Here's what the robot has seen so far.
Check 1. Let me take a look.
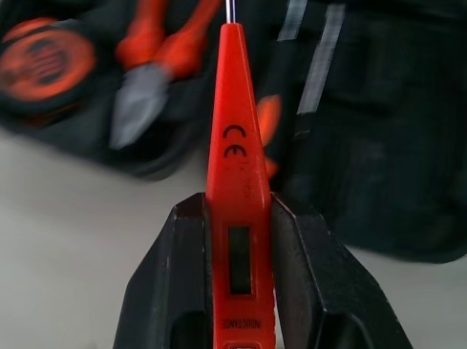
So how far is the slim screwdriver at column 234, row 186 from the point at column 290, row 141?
Roughly 115 mm.
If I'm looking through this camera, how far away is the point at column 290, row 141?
It's 200 mm away.
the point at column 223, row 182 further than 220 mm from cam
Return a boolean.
false
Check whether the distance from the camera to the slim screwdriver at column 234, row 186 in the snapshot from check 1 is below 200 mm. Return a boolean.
true
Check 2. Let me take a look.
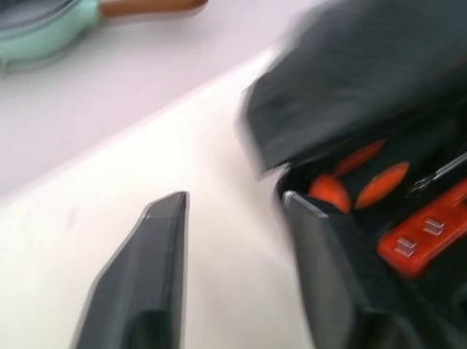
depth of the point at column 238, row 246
It's 164 mm away.
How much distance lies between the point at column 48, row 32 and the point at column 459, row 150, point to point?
I'd say 369 mm.
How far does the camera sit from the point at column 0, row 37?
Maybe 357 mm.
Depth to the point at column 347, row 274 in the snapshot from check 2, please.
Depth: 61 mm.
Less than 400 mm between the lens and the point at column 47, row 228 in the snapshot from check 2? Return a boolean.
true
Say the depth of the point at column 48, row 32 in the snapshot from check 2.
About 364 mm from the camera.
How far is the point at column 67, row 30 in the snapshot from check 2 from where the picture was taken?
I'd estimate 377 mm.
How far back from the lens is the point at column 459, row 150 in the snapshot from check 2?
155 mm or so.
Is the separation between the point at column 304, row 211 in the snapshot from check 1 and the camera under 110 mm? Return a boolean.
true
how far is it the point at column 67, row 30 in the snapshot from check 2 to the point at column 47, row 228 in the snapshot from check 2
It's about 259 mm.
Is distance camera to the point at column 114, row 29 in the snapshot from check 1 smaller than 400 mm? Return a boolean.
true
